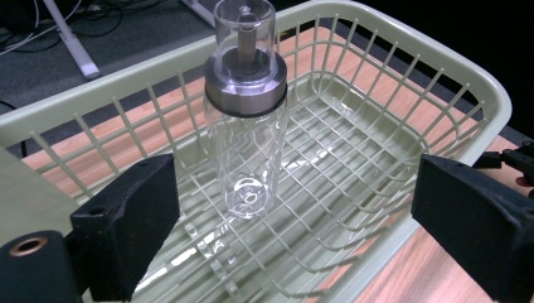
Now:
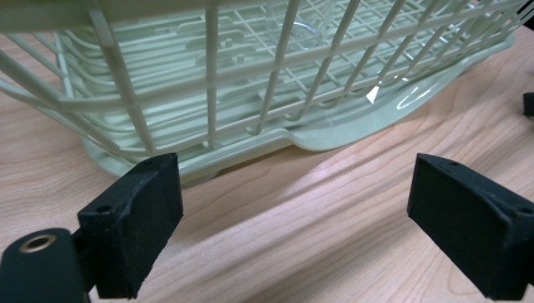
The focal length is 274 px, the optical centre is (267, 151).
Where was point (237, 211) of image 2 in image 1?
out of view
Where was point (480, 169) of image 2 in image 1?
[417, 291]
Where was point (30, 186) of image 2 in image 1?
out of view
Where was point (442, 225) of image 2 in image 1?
on the gripper
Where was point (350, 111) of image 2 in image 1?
[306, 257]
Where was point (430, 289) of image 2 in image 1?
out of view
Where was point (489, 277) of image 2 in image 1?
on the gripper
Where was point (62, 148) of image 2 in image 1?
out of view
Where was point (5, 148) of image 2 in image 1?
out of view
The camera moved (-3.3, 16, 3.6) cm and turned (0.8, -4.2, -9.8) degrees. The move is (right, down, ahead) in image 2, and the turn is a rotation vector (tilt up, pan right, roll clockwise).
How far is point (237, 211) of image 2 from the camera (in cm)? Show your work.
In image 1: out of view, so can't triangulate
Depth ≈ 18.7 cm
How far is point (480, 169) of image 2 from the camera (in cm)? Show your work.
In image 1: (417, 291)
Lens distortion: small
Corrected for the turn = (417, 291) rotated by (-0.8, 4.2, 9.8) degrees = (417, 328)
Shift in y = 328 − 169 = 159 px
Pixels from centre = 328 − 151 = 177 px
Depth = (focal length × move down − pixels from centre × move ahead) / shift = (274 × 16 − 177 × 3.6) / 159 = (4384 − 637.2) / 159 = 3746.8 / 159 = 23.6 cm
